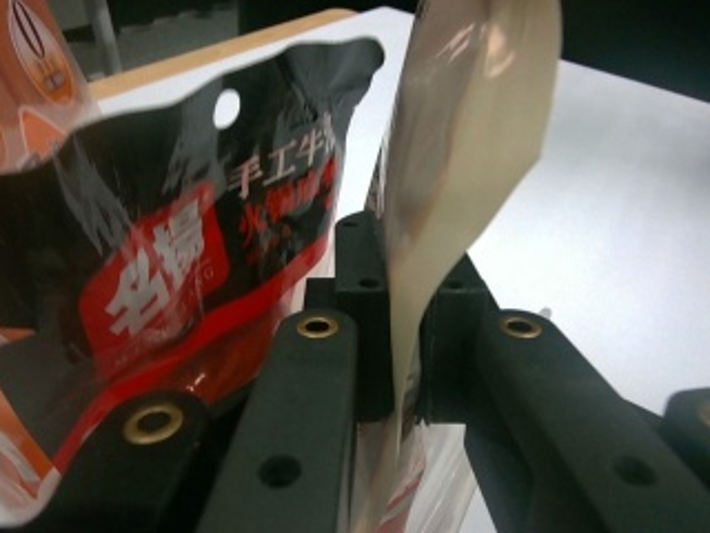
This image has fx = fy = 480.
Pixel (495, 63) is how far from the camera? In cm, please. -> 6.2 cm
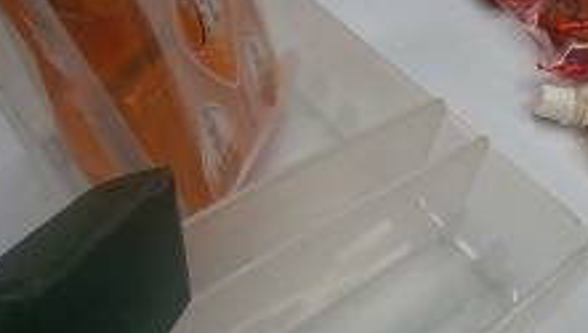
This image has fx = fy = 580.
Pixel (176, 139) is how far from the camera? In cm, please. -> 19.0 cm
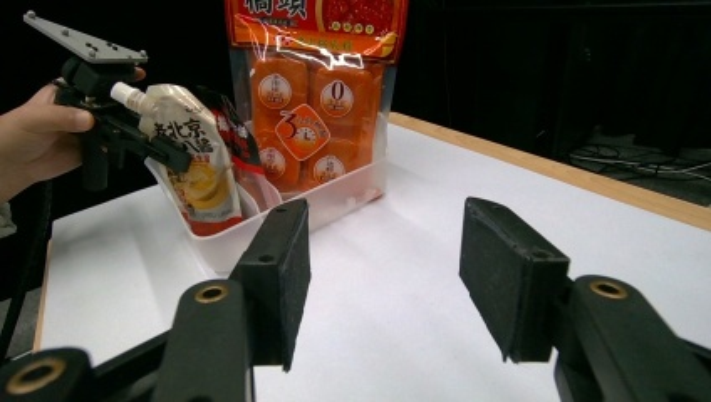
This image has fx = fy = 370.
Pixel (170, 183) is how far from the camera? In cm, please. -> 37.2 cm
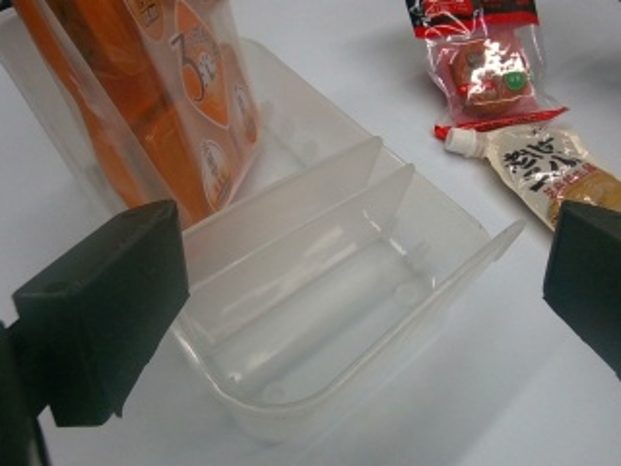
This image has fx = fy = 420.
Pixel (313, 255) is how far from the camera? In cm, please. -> 21.9 cm
